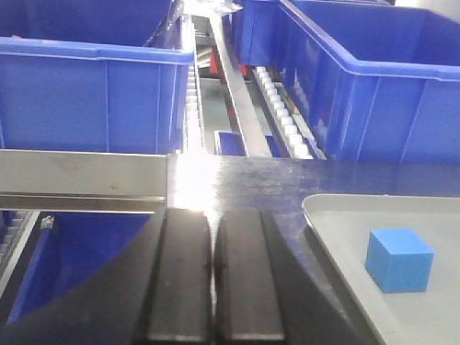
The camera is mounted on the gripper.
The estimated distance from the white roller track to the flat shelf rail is 0.411 meters.
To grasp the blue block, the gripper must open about 0.050 meters.
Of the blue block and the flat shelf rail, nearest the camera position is the blue block.
